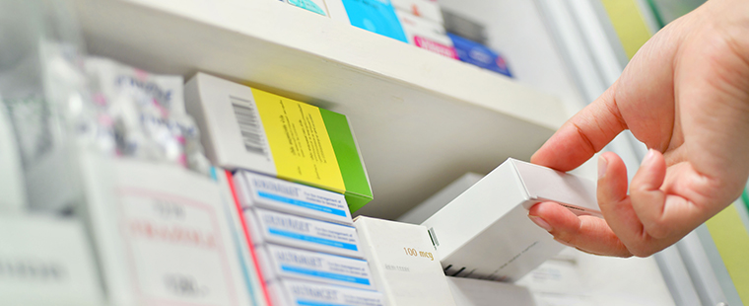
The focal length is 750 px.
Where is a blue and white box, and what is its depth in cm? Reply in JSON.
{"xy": [291, 197], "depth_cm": 40.6}
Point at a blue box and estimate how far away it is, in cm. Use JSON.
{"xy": [479, 55], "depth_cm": 68.1}
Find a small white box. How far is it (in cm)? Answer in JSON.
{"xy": [505, 220], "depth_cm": 44.0}
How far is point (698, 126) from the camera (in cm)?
37.9
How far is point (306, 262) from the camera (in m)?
0.388
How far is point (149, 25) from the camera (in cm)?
38.7
